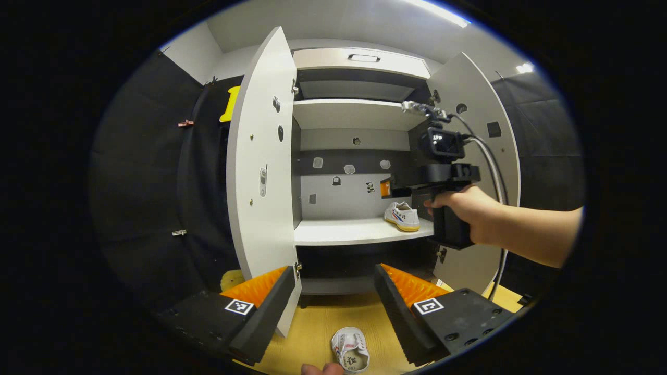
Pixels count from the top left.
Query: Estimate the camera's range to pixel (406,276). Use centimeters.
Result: 11.2 centimeters
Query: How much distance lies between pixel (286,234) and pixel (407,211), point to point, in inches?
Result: 13.3 inches
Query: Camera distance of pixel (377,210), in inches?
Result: 28.2 inches
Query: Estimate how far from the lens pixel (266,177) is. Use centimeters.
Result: 26.5 centimeters
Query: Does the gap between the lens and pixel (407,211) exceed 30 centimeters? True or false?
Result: True
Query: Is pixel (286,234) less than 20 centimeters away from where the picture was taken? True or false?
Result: False
